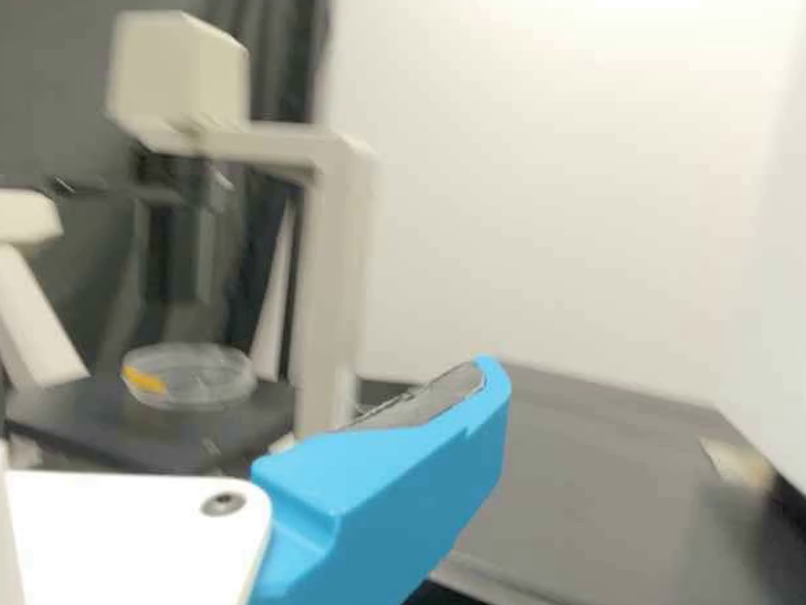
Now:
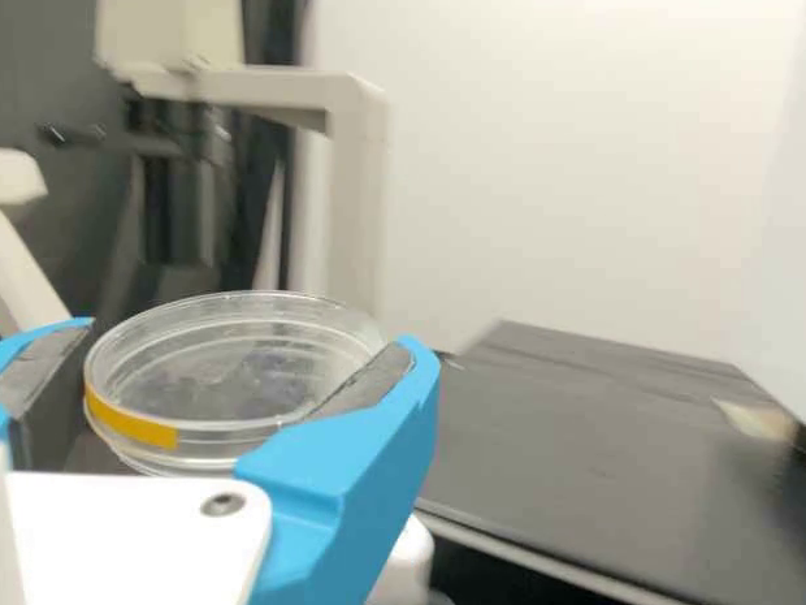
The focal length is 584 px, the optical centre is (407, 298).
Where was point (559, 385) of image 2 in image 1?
[547, 428]
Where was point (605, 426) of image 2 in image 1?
[589, 469]
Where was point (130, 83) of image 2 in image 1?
[139, 139]
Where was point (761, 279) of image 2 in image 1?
[741, 327]
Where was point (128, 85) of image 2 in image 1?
[137, 140]
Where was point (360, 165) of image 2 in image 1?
[346, 217]
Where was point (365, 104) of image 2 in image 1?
[351, 162]
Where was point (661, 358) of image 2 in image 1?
[651, 403]
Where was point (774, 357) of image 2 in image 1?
[753, 404]
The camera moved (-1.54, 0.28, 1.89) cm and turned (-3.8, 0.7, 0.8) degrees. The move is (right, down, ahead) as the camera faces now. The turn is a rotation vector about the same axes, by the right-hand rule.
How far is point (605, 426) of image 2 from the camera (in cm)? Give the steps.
Same point in image 1: (589, 469)
Lens distortion: small
Corrected for the turn = (589, 469) rotated by (3.8, -0.7, -0.8) degrees = (580, 425)
Disparity in x = 580 − 605 = -25 px
Pixels from centre = 580 − 407 = 173 px
Depth = (focal length × move right − pixels from centre × move ahead) / disparity = (584 × (-1.54) − 173 × 1.89) / (-25) = (-899.36 − 326.97) / (-25) = -1226.33 / (-25) = 49.1 cm
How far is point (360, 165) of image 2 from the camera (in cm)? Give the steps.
Same point in image 1: (346, 217)
Lens distortion: small
Corrected for the turn = (346, 217) rotated by (3.8, -0.7, -0.8) degrees = (337, 178)
Disparity in x = 337 − 360 = -23 px
Pixels from centre = 337 − 407 = -70 px
Depth = (focal length × move right − pixels from centre × move ahead) / disparity = (584 × (-1.54) − (-70) × 1.89) / (-23) = (-899.36 − (-132.3)) / (-23) = -767.06 / (-23) = 33.4 cm
